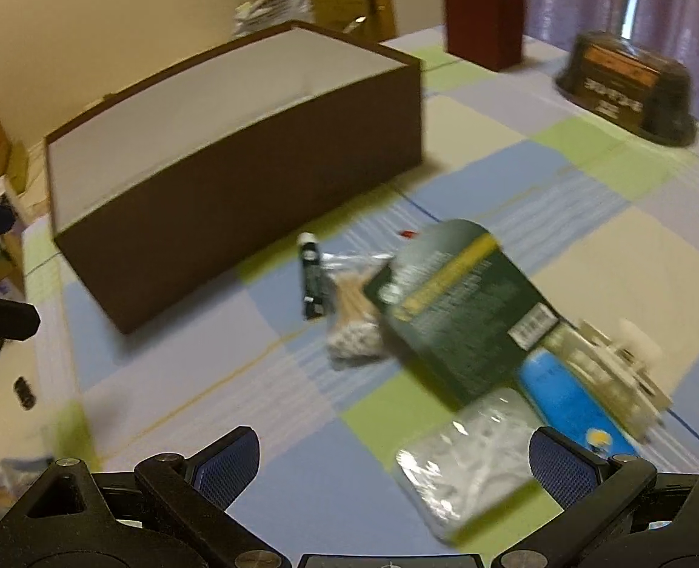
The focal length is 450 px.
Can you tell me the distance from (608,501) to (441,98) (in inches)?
21.86

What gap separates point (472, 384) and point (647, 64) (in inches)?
17.85

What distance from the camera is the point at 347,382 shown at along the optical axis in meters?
0.302

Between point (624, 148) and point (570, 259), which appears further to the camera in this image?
point (624, 148)

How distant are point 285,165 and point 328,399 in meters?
0.188

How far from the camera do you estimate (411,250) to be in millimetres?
295

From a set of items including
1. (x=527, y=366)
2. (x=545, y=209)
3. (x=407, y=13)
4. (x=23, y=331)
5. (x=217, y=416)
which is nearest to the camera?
(x=23, y=331)

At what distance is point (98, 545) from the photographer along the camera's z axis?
0.172 feet

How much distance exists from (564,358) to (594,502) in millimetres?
231

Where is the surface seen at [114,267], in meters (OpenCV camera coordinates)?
(-0.181, -0.015, 0.315)

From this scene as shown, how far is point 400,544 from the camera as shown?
0.743 feet

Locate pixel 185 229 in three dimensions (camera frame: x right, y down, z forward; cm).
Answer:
(-12.9, -4.4, 33.7)

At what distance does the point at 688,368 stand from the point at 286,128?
35.9 cm

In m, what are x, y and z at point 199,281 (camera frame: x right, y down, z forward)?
(-0.130, -0.004, 0.377)

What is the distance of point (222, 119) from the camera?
1.773ft

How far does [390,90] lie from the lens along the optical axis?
369 millimetres

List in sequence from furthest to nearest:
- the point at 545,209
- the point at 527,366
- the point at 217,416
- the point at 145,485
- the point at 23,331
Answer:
the point at 545,209, the point at 217,416, the point at 527,366, the point at 23,331, the point at 145,485

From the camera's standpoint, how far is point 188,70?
1.550ft

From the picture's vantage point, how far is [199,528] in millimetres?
63

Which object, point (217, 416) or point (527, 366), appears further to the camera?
point (217, 416)

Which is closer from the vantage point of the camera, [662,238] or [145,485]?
[145,485]

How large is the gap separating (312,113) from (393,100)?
8.2cm

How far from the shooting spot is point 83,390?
1.069 feet
